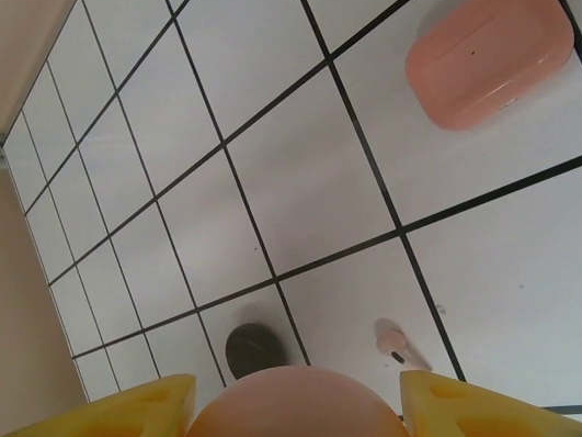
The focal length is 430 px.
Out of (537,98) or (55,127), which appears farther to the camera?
(55,127)

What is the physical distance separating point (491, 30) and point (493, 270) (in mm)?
102

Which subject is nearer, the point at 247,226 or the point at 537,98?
the point at 537,98

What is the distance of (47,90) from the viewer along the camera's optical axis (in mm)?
466

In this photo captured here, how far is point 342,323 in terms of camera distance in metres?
0.260

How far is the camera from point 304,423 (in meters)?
0.074

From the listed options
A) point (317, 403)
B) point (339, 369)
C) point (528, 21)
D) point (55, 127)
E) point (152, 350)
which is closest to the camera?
point (317, 403)

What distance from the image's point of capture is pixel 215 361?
352 mm

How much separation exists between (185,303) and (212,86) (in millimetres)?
178

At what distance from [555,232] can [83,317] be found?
499 millimetres

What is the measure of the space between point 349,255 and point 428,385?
17.0 cm

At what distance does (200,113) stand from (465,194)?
0.194 metres

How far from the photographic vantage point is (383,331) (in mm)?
242

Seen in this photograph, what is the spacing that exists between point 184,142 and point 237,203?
69 mm

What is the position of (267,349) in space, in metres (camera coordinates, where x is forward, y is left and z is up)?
(0.289, 0.015, -0.088)

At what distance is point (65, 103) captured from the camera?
44.5 cm

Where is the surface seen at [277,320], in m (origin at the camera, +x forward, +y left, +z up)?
(0.295, 0.009, -0.070)

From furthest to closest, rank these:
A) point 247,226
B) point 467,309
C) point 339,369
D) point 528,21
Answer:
point 247,226 → point 339,369 → point 467,309 → point 528,21

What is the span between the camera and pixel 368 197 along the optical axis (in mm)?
235

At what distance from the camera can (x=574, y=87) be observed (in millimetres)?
169

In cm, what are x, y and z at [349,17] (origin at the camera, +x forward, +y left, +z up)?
(22.6, -3.0, 10.3)

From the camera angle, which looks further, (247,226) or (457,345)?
(247,226)

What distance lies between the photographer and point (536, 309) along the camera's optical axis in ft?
0.621
